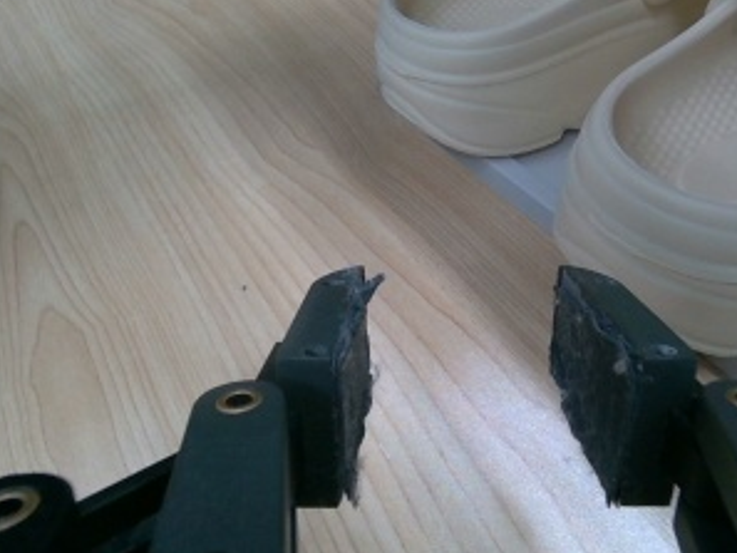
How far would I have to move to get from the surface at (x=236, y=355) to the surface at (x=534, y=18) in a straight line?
15.3 centimeters.
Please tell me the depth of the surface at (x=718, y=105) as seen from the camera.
16.1 centimeters.
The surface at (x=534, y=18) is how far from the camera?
17.1 centimeters.
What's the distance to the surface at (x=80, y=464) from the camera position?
18.4 centimeters.
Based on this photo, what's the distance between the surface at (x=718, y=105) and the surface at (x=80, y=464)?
23.6 centimeters.
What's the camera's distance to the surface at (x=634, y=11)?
18.2 centimeters.
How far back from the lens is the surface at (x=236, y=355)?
19.7 centimeters.
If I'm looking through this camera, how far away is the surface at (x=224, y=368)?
19.5 centimeters.
